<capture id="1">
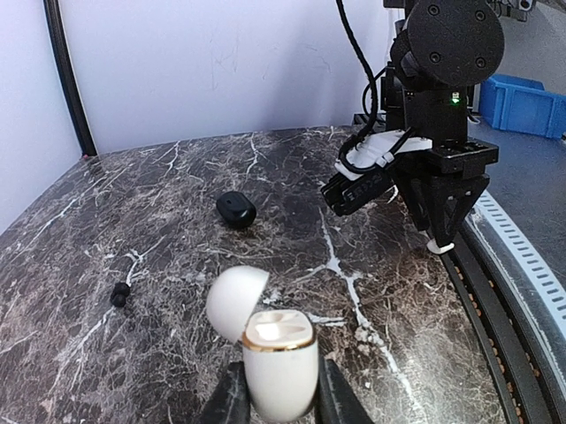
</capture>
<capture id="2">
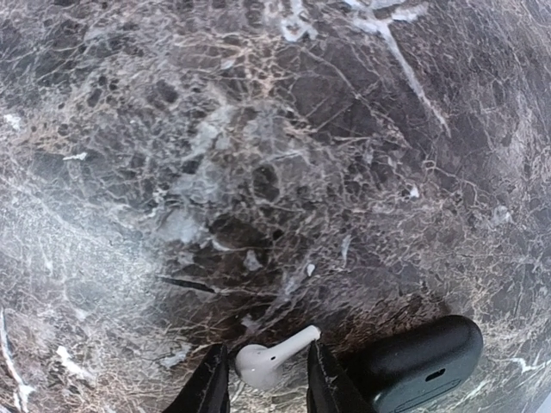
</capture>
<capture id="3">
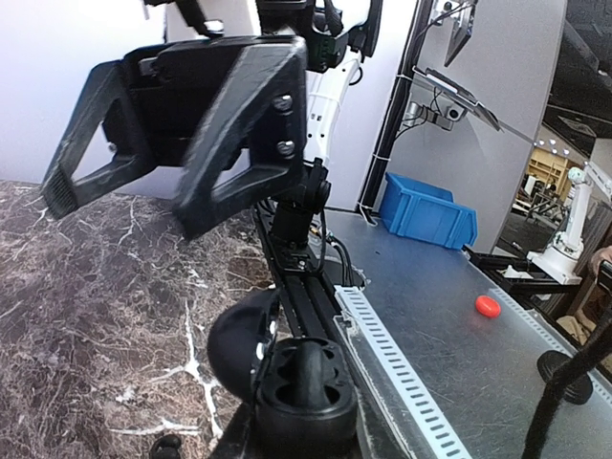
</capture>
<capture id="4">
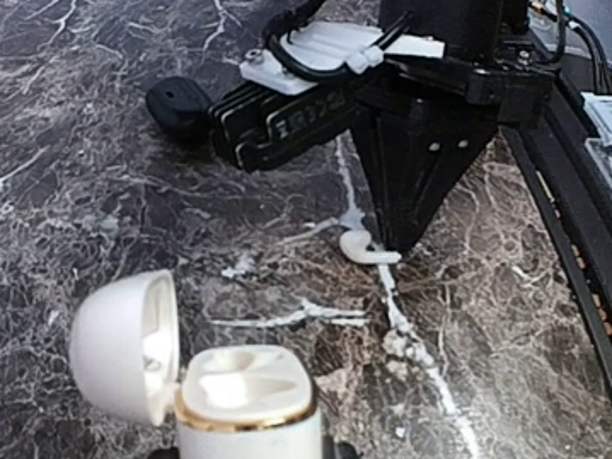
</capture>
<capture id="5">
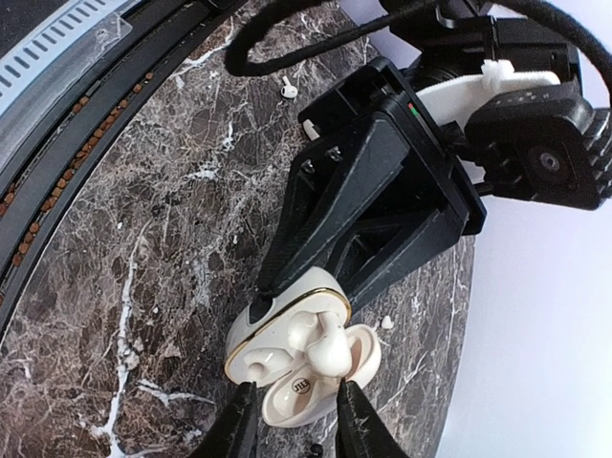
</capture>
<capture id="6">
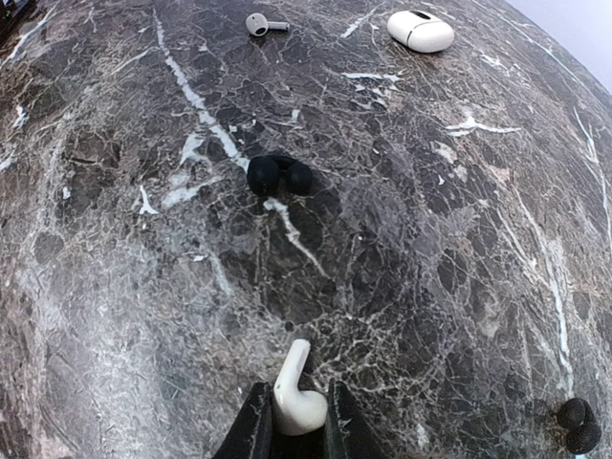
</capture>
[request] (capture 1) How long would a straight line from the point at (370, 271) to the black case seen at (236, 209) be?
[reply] 0.167 m
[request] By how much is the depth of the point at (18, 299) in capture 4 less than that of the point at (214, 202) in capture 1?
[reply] 0.150 m
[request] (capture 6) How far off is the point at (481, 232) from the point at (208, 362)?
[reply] 0.129 m
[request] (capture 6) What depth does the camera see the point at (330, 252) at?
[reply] 0.126 m
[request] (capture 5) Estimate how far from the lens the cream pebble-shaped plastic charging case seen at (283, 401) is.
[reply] 0.110 m
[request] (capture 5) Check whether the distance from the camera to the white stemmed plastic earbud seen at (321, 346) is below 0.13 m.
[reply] yes
